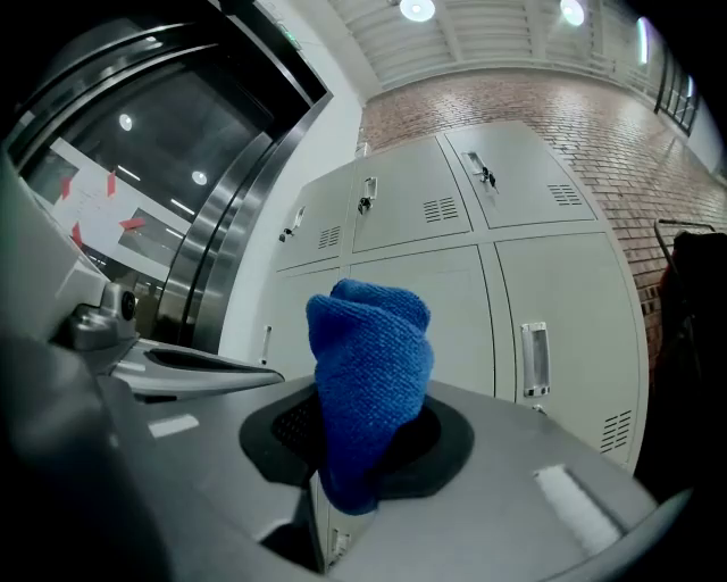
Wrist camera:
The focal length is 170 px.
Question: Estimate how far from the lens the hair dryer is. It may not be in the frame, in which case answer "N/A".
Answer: N/A

Question: Where in the image do you see the cloth, and how far from the camera (in mm)? It may not be in the frame, in which case answer "N/A".
Answer: (369,365), 55 mm

